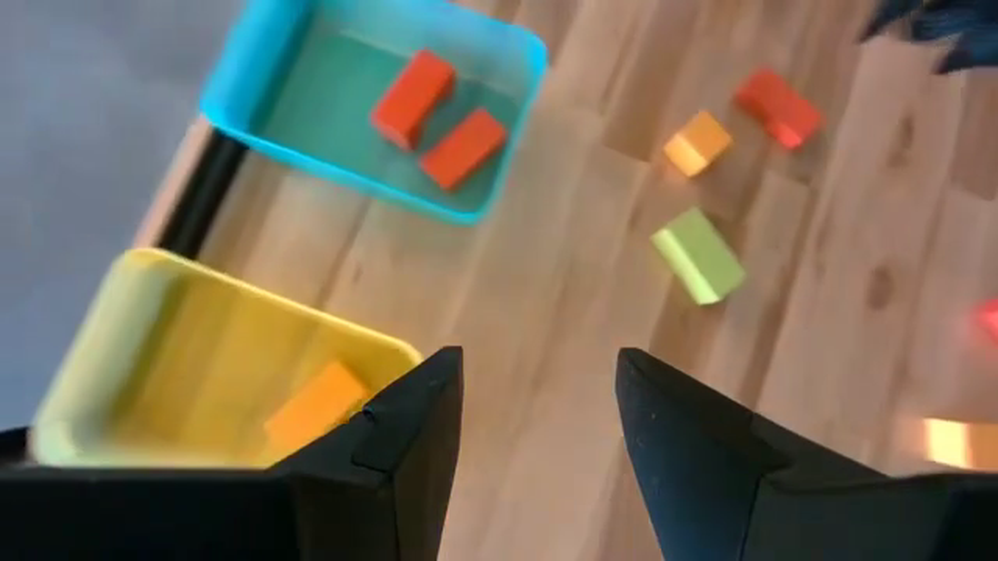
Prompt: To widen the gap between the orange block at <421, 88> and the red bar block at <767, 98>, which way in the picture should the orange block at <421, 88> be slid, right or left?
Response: left

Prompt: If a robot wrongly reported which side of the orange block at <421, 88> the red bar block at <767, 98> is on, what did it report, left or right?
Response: left

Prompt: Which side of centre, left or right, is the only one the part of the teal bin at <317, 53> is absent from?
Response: right

